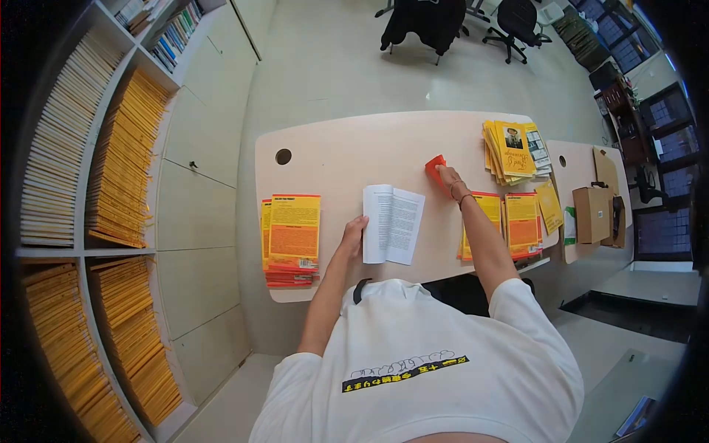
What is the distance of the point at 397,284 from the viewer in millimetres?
604

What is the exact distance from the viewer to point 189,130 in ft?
3.910

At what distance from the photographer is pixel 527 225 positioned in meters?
0.691

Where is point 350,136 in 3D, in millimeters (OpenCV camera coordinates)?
(-37, -279, 724)

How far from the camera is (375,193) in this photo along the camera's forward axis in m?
0.678

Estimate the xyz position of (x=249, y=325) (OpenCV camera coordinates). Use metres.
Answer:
(-0.837, 0.793, 1.415)

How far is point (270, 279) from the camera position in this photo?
0.676 metres

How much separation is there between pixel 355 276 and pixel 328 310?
25.4cm

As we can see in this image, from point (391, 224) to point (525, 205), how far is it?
54.6 centimetres

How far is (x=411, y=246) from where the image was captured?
2.358 ft

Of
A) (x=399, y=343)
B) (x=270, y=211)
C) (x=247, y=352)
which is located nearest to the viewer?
(x=399, y=343)

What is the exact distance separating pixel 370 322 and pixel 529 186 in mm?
819

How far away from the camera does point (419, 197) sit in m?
0.723

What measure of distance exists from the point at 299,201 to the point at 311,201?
41 mm

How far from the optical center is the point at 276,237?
66.6 centimetres

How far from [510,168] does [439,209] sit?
314 mm

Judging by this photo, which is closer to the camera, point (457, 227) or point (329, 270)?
point (329, 270)

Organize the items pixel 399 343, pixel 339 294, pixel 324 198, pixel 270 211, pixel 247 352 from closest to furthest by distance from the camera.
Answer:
pixel 399 343
pixel 339 294
pixel 270 211
pixel 324 198
pixel 247 352

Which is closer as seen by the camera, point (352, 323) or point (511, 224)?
point (352, 323)

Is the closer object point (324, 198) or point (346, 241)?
point (346, 241)

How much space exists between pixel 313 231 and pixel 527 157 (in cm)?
81.3

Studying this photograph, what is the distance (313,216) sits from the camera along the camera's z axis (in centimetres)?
67.6

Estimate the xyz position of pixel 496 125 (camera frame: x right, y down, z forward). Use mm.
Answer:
(496, -346, 668)
